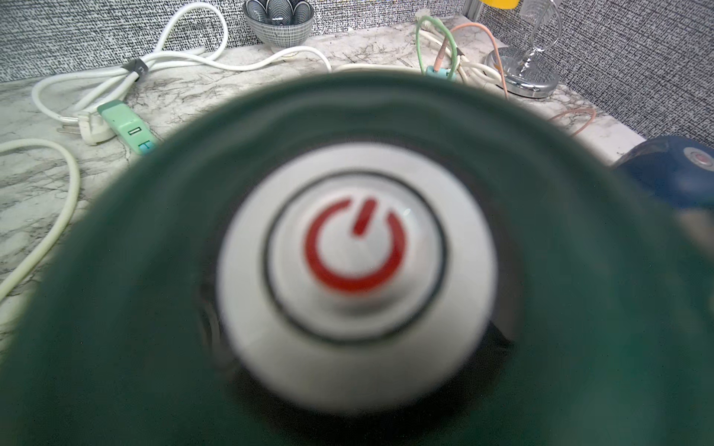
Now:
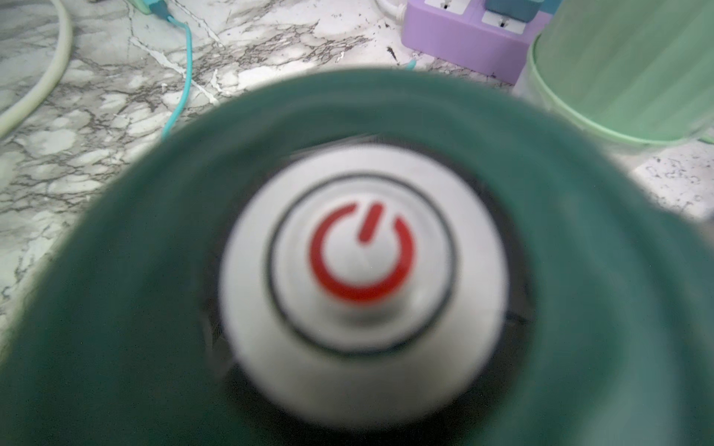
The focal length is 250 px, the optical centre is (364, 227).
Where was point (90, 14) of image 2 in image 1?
[92, 157]
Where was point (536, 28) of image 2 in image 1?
hidden
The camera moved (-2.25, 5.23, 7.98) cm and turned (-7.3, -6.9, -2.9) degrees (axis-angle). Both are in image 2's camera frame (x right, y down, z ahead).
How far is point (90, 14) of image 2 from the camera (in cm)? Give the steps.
Match in image 1: (92, 157)
Lens distortion: small, but non-square pixels can throw off triangulation
Estimated depth ≈ 21.7 cm
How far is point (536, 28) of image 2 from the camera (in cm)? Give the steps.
Match in image 1: hidden, so can't triangulate
Estimated depth ≈ 19.1 cm
